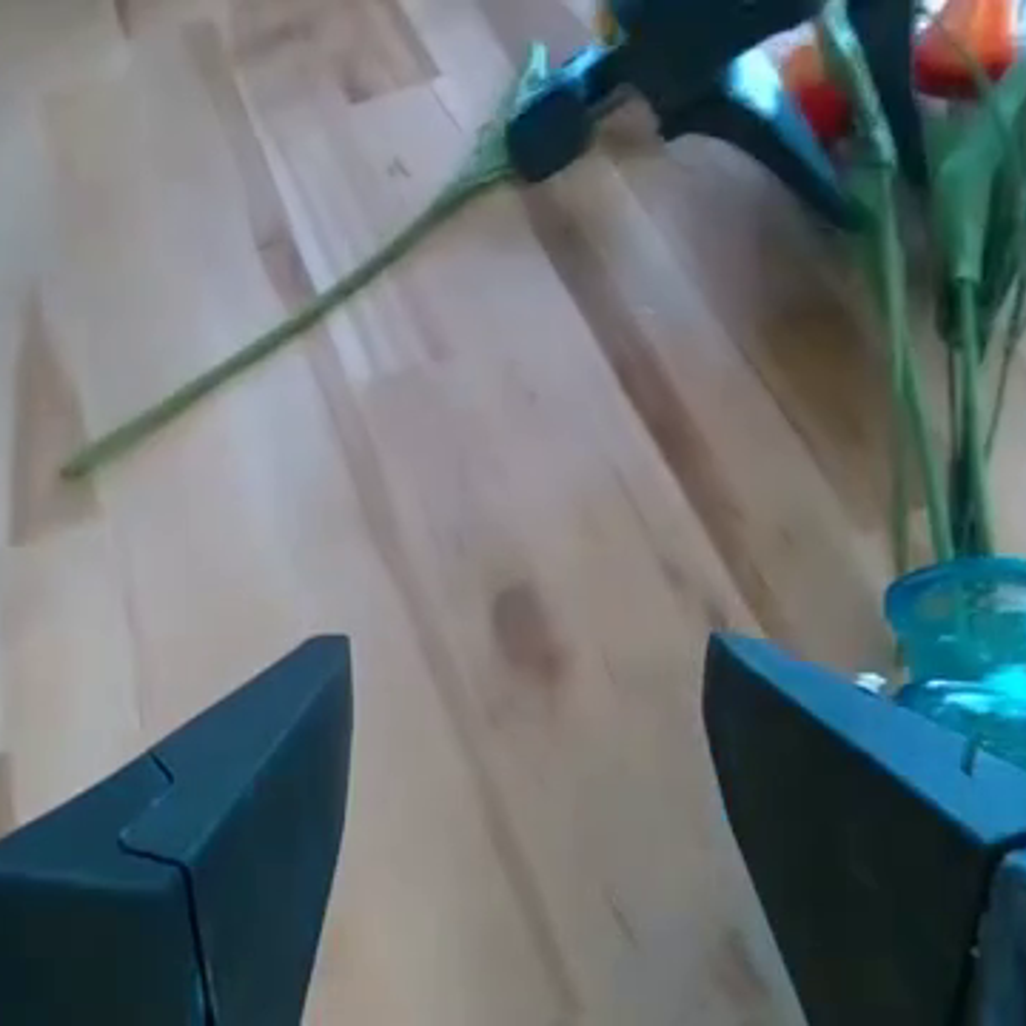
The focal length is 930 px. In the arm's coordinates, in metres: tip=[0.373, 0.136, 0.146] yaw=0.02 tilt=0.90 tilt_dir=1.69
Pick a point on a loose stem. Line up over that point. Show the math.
Loose stem: at (300, 317)
Spot straight below the gripper: (564, 891)
Gap right in the picture ≈ -0.089 m
Gap up in the picture ≈ 0.204 m
Picture right, in the arm's axes = (cos(yaw), sin(yaw)) = (cos(0.02), sin(0.02)) = (1.000, 0.020)
Picture up, in the arm's axes = (-sin(yaw), cos(yaw)) = (-0.020, 1.000)
Move = gap right × picture right + gap up × picture up = -0.089 × (1.000, 0.020) + 0.204 × (-0.020, 1.000) = (-0.093, 0.202) m
Goal = tip + move = (0.373, 0.136) + (-0.093, 0.202) = (0.280, 0.338) m
Distance to move = √((-0.093)² + 0.202²) = 0.222 m
Lined up already (within 0.02 m)? 0.222 ≥ 0.02, so no
